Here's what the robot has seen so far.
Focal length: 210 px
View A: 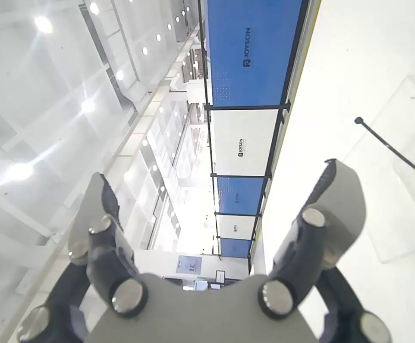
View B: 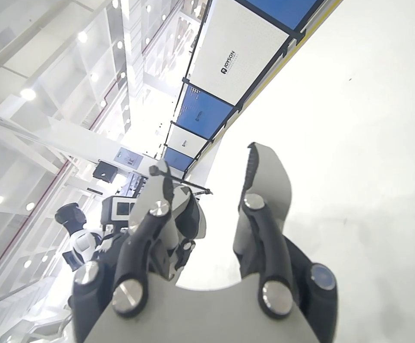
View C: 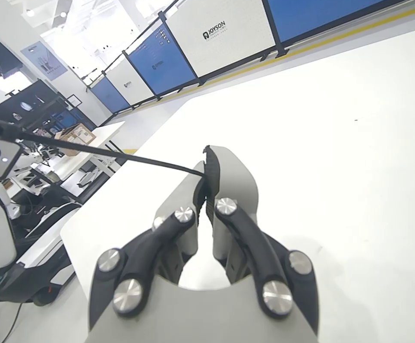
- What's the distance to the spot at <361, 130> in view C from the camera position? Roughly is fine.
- ~0.2 meters.
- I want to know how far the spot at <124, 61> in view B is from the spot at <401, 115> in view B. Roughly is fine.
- ~6.8 meters.
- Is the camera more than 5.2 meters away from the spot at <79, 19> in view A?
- Nope.
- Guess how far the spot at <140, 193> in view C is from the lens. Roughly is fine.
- ~0.4 meters.
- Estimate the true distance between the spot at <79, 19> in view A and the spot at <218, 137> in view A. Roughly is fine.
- ~3.2 meters.
